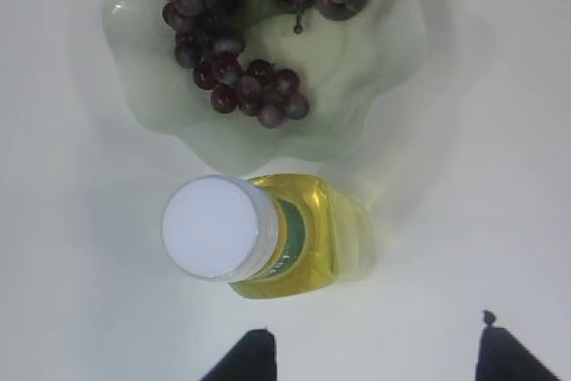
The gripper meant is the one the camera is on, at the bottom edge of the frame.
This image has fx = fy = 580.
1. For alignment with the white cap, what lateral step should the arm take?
2.2 inches left
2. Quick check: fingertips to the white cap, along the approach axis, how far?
About 3.8 inches
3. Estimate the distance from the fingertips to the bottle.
About 4.6 inches
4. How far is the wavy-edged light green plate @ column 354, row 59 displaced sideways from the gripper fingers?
0.5 inches left
